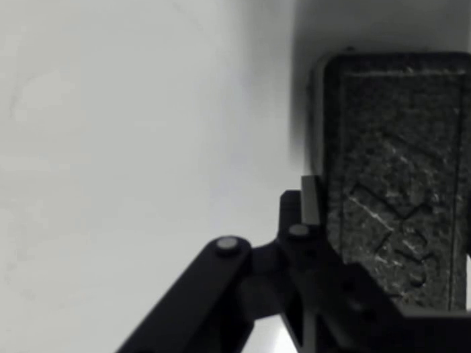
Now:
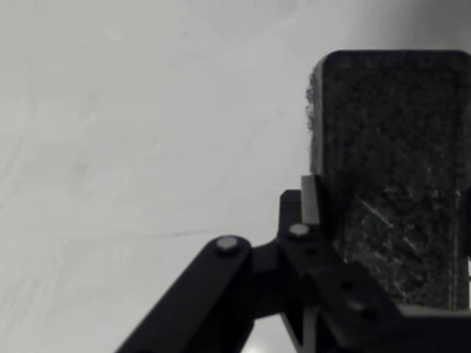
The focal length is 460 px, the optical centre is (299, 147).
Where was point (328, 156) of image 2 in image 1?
moved
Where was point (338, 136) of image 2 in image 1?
moved
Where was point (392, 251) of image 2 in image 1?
moved
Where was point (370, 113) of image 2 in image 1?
moved
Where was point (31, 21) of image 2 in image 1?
out of view
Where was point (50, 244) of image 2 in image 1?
out of view
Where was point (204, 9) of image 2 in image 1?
out of view
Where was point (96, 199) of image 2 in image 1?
out of view
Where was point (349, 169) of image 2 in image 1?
moved
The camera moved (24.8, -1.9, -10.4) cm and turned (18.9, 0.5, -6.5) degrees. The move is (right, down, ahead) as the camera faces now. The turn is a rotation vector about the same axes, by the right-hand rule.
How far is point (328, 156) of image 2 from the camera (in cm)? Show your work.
Same point in image 1: it moved, so can't triangulate
Estimated depth ≈ 15.5 cm
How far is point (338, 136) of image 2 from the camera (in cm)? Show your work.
Same point in image 1: it moved, so can't triangulate
Estimated depth ≈ 15.4 cm
